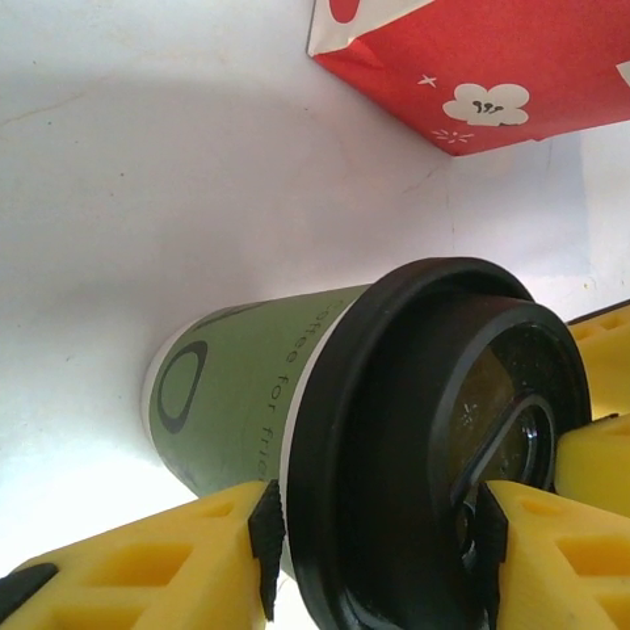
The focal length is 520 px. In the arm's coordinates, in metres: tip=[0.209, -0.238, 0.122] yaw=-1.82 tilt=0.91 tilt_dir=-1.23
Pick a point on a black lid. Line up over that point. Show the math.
Black lid: at (390, 452)
Spot straight below the gripper: (378, 506)
Offset right in the image ≈ -0.004 m
Offset up in the image ≈ 0.011 m
Image right, in the arm's axes = (cos(yaw), sin(yaw)) = (cos(-1.82), sin(-1.82)) = (-0.247, -0.969)
Image up, in the arm's axes = (-sin(yaw), cos(yaw)) = (0.969, -0.247)
Move = offset right × image right + offset up × image up = -0.004 × (-0.247, -0.969) + 0.011 × (0.969, -0.247) = (0.012, 0.001) m
New position = tip + move = (0.209, -0.238) + (0.012, 0.001) = (0.221, -0.237) m
Distance to move = √(0.012² + 0.001²) = 0.012 m
Lined up already (within 0.02 m)? 0.012 < 0.02, so yes
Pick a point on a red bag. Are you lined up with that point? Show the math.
Red bag: at (483, 75)
Spot straight below the gripper: (378, 506)
Offset right in the image ≈ 0.103 m
Offset up in the image ≈ 0.126 m
Image right, in the arm's axes = (cos(yaw), sin(yaw)) = (cos(-1.82), sin(-1.82)) = (-0.247, -0.969)
Image up, in the arm's axes = (-sin(yaw), cos(yaw)) = (0.969, -0.247)
Move = offset right × image right + offset up × image up = 0.103 × (-0.247, -0.969) + 0.126 × (0.969, -0.247) = (0.097, -0.131) m
New position = tip + move = (0.209, -0.238) + (0.097, -0.131) = (0.306, -0.369) m
Distance to move = √(0.097² + (-0.131)²) = 0.163 m
Lined up (within 0.02 m)? 0.163 ≥ 0.02, so no
